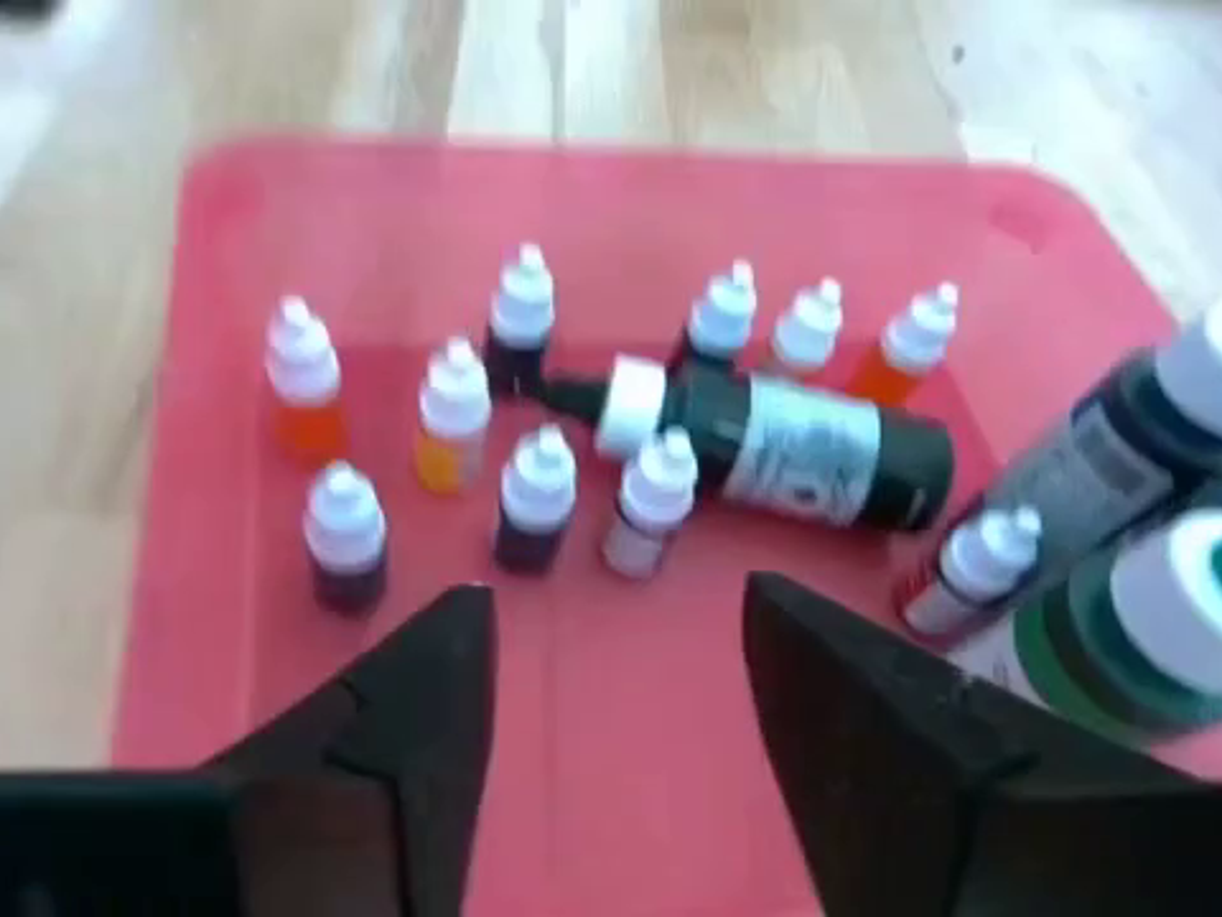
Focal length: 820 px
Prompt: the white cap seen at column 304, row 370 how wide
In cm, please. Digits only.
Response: 1.6

